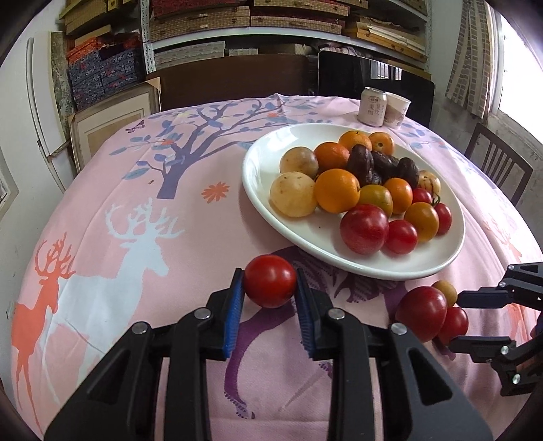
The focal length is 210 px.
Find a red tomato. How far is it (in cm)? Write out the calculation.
Pixel: (268, 276)
Edge pixels: (242, 281), (296, 281)
Apparent size = 296 - 242 = 54 px
Actual size ≈ 2.9 cm
Depth = focal length · actual size / apparent size = 210 · 2.9 / 54 = 11.3 cm
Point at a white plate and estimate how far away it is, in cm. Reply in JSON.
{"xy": [315, 233], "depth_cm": 17.4}
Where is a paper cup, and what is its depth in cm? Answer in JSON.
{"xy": [396, 104], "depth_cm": 36.7}
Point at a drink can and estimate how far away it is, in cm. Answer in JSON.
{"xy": [372, 109], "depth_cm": 38.4}
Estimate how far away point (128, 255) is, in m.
0.159
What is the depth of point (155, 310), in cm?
12.9
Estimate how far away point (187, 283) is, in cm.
14.9
